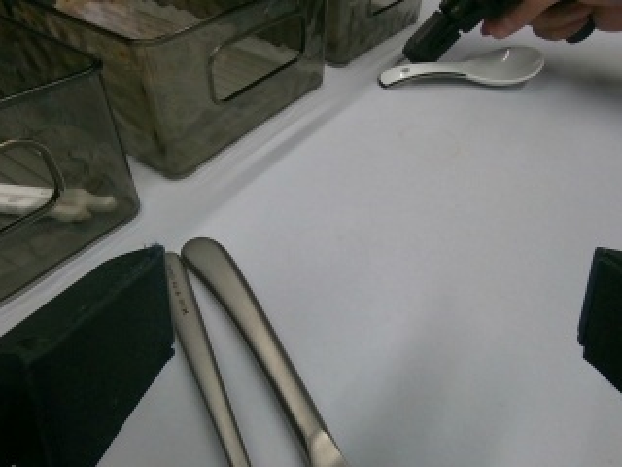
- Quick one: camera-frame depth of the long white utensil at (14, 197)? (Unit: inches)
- 8.2 in
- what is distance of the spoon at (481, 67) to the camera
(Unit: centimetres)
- 33.5 cm
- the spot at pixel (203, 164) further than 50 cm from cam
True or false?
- false
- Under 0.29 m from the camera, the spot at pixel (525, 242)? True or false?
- true
